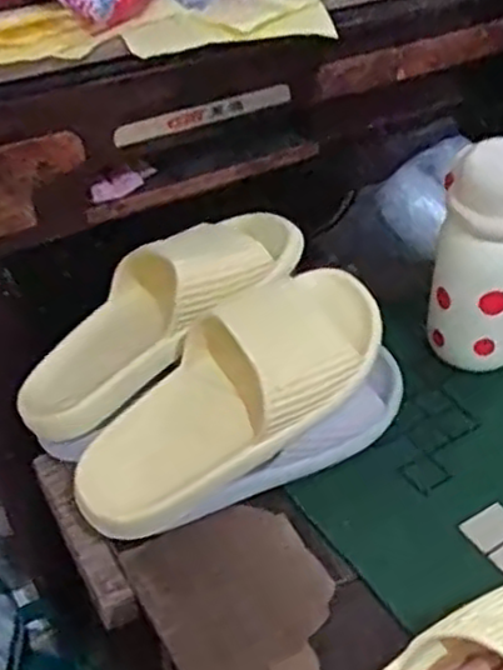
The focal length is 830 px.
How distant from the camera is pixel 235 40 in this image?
603 millimetres

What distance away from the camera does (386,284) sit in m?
0.827

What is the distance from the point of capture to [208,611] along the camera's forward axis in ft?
1.807

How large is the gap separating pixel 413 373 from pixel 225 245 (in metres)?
0.187

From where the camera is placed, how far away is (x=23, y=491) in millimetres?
1158

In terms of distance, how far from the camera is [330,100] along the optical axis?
705 mm

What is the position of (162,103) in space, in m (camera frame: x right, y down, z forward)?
(-0.062, -0.163, 0.613)

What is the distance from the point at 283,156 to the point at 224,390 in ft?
0.786

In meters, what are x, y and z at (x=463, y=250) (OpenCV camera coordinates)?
(0.166, -0.066, 0.643)

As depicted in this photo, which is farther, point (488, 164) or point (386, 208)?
point (386, 208)

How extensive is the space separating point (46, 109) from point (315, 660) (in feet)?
1.316

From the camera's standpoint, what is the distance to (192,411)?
0.586m

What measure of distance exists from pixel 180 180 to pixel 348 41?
175mm

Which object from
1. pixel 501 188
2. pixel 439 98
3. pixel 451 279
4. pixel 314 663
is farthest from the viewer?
pixel 439 98

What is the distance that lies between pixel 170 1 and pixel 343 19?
14.4cm

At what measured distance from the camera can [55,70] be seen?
576mm

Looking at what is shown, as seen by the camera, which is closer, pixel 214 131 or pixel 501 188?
pixel 501 188

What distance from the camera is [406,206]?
809 millimetres

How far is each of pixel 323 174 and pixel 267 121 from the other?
109 millimetres

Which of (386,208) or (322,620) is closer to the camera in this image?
(322,620)

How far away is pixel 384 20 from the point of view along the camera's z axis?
0.690 meters

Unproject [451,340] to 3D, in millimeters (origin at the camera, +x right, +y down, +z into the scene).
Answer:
(166, 5, 680)

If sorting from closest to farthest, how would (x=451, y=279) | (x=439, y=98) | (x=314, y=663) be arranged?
(x=314, y=663)
(x=451, y=279)
(x=439, y=98)
